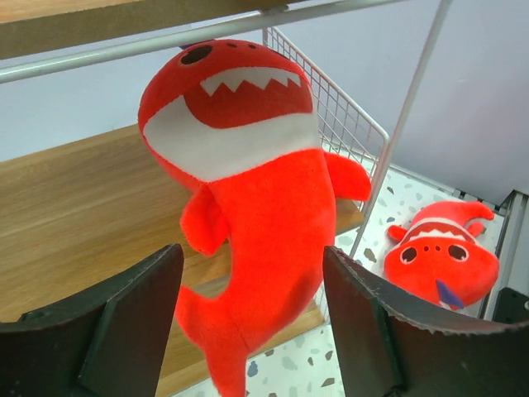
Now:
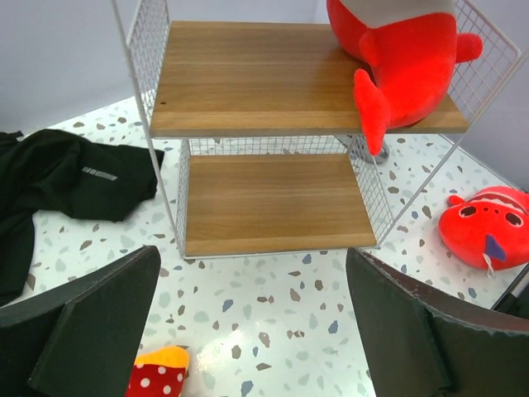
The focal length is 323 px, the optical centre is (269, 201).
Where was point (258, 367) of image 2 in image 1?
out of view
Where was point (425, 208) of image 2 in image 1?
[367, 252]
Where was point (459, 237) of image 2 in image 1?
[410, 287]
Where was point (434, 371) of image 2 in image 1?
on the gripper
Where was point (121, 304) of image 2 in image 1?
on the gripper
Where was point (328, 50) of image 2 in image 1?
hidden
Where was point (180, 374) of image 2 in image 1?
out of view
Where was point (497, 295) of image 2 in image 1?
hidden
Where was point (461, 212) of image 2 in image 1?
[402, 256]
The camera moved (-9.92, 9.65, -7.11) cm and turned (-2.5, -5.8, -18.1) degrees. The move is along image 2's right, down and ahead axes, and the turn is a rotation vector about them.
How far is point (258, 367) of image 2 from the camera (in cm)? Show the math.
Match in image 1: out of view, so can't triangulate
Depth ≈ 39.8 cm
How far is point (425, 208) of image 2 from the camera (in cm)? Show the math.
Match in image 1: (367, 252)
Lens distortion: small
Corrected for the turn = (367, 252) rotated by (2.5, 5.8, 18.1) degrees = (383, 273)
Disparity in y = 273 - 208 = 65 px
Pixels from centre = 273 - 201 = 72 px
Depth = (focal length × move down - pixels from centre × move ahead) / disparity = (323 × 9.65 - 72 × (-7.11)) / 65 = (3116.95 - (-511.92)) / 65 = 3628.87 / 65 = 55.8 cm
